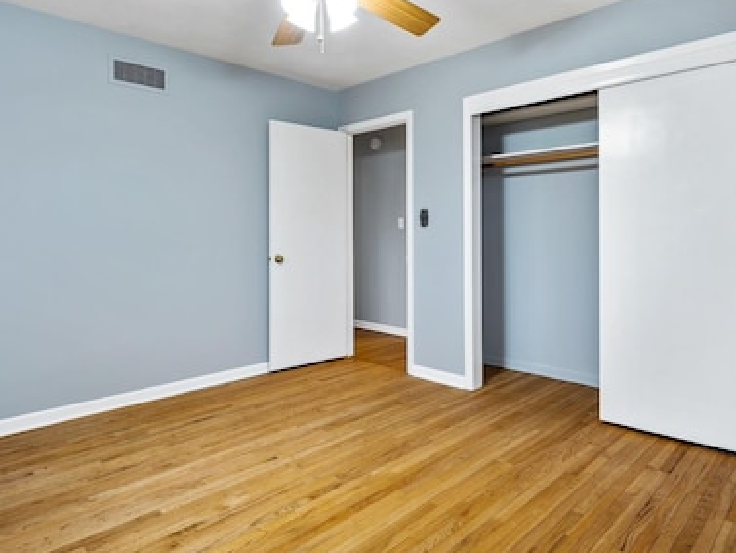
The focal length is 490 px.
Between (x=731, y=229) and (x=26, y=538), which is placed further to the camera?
(x=731, y=229)

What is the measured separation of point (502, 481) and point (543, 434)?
26.4 inches

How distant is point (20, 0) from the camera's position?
2.90 metres

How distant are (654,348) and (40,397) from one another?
3785 millimetres

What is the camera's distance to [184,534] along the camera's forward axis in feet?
6.87

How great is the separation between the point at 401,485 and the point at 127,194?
8.74ft

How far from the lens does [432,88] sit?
3939 millimetres

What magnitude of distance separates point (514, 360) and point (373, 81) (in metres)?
2.80

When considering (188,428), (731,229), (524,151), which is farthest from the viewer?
(524,151)

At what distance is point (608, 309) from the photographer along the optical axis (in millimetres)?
3121

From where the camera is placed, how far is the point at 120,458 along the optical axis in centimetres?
279

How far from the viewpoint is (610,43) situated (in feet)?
9.63

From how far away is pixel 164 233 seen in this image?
3.72 meters

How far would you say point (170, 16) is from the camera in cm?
309

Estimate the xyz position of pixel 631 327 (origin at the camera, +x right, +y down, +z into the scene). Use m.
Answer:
(1.61, 0.29, 3.03)

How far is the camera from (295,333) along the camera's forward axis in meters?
4.47

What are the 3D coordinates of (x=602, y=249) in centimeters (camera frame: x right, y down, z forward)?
(149, -19, 311)

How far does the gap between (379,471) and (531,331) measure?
2.17m

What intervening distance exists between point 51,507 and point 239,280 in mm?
2126

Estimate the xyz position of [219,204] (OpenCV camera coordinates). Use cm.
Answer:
(-120, -61, 400)

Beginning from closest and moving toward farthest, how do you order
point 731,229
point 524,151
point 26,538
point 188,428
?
point 26,538 < point 731,229 < point 188,428 < point 524,151

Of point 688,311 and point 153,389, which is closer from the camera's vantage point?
point 688,311

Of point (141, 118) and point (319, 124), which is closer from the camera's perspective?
point (141, 118)
